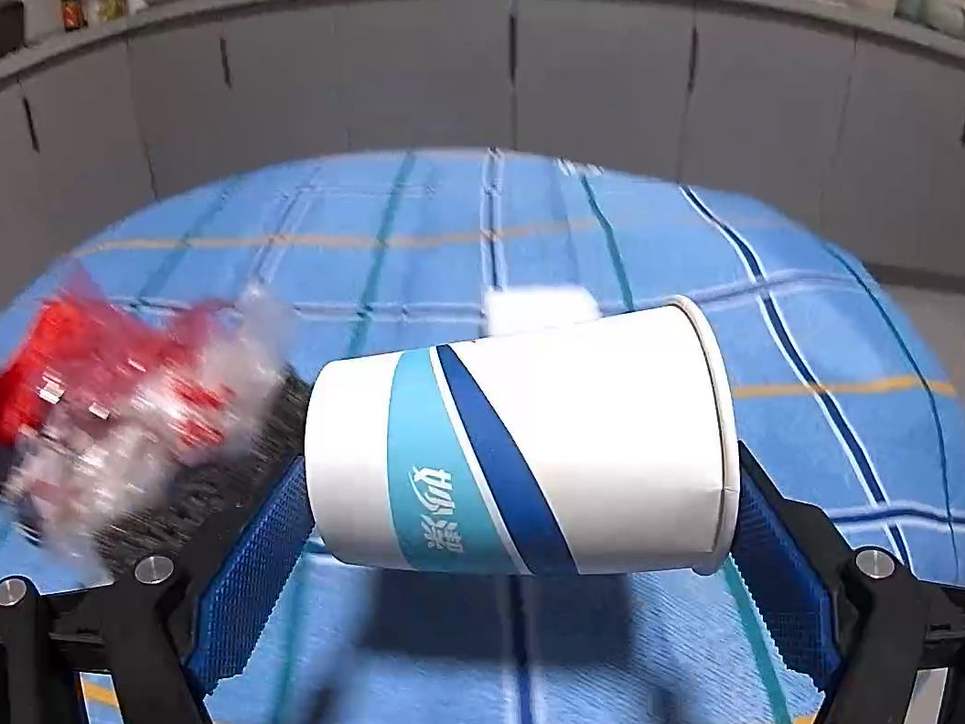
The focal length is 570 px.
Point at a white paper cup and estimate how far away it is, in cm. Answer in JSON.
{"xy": [578, 447], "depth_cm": 10.3}
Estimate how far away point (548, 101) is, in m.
1.328
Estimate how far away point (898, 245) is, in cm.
135.6
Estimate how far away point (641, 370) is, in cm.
10.8
